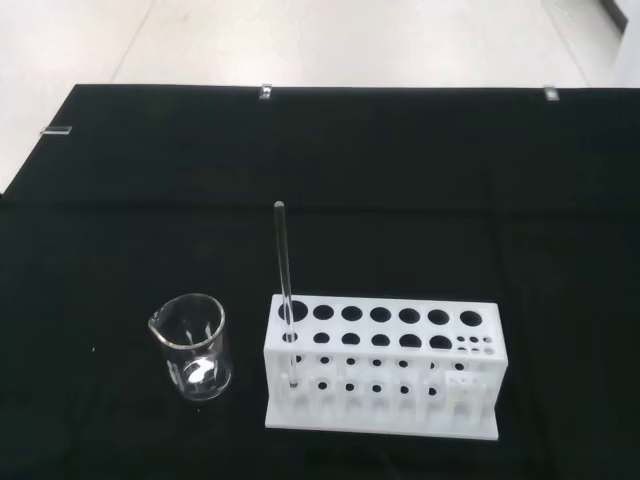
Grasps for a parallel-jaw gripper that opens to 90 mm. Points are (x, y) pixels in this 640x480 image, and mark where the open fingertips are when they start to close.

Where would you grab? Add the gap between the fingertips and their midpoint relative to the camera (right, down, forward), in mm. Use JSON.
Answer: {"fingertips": [[146, 351], [236, 326]], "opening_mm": 90, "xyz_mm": [-130, 98, 612]}

